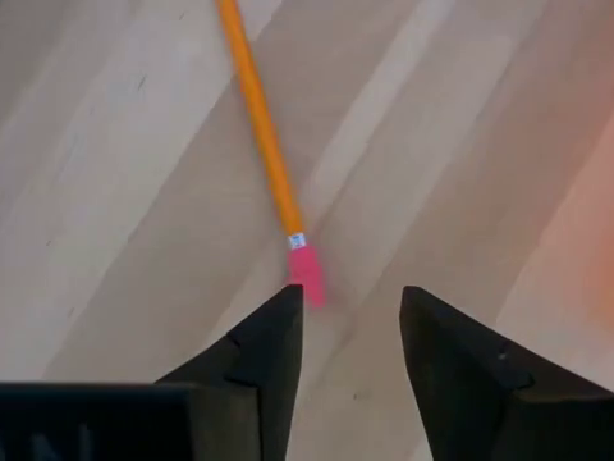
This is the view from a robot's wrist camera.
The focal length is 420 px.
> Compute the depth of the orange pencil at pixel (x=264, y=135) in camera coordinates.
about 16.6 centimetres
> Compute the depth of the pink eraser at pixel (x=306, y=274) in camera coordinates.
about 16.3 centimetres
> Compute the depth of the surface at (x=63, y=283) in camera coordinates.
about 16.5 centimetres
